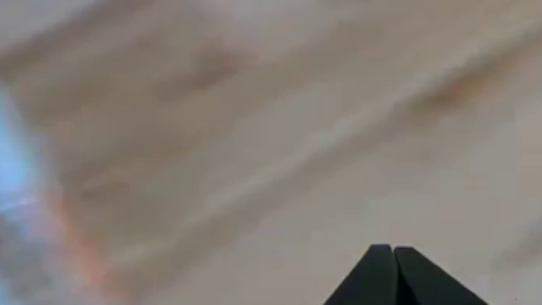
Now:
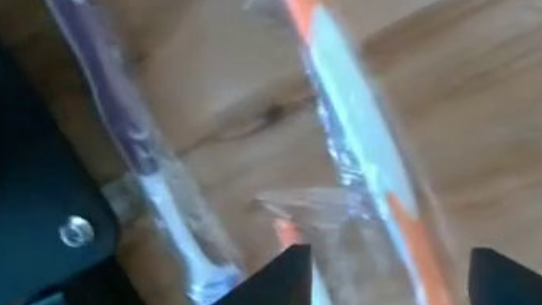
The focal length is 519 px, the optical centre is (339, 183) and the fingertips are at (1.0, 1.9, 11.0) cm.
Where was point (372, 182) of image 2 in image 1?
[5, 176]
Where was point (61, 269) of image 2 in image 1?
out of view
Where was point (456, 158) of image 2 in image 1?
[77, 150]
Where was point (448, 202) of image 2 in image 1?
[78, 188]
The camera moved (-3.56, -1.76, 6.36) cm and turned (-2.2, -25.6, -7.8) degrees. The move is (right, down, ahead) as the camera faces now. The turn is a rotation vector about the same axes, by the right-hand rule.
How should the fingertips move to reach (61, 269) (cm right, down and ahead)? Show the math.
Same point in image 1: out of view, so can't triangulate
Estimated depth ≈ 13.7 cm
Right of the camera = (x - centre x) * depth / focal length = (61 - 339) * 13.7 / 519 = -7.3 cm
Down from the camera = (y - centre y) * depth / focal length = (269 - 183) * 13.7 / 519 = 2.3 cm
From the fingertips = (right, down, depth) - fingertips = (-7.3, 2.3, 13.7) - (1.0, 1.9, 11.0) = (-8.3, 0.4, 2.7) cm
If I closed now, would that point be between the fingertips? no
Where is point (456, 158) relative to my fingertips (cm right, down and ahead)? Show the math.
Same point in image 1: (77, 150)
Lens distortion: small
Without the rotation = (77, 150) rotated by (2.2, 25.6, 7.8) degrees = (334, 117)
Disparity in x = 334 - 456 = -122 px
Pixels from centre = 334 - 339 = -5 px
Depth = (focal length * move right - pixels from centre * move ahead) / disparity = (519 * (-3.56) - (-5) * 6.36) / (-122) = (-1847.64 - (-31.8)) / (-122) = -1815.84 / (-122) = 14.9 cm
Right of the camera = (x - centre x) * depth / focal length = (456 - 339) * 14.9 / 519 = 3.4 cm
Down from the camera = (y - centre y) * depth / focal length = (158 - 183) * 14.9 / 519 = -0.7 cm
From the fingertips = (right, down, depth) - fingertips = (3.4, -0.7, 14.9) - (1.0, 1.9, 11.0) = (2.4, -2.6, 3.9) cm
If I closed now, would that point be between the fingertips? no
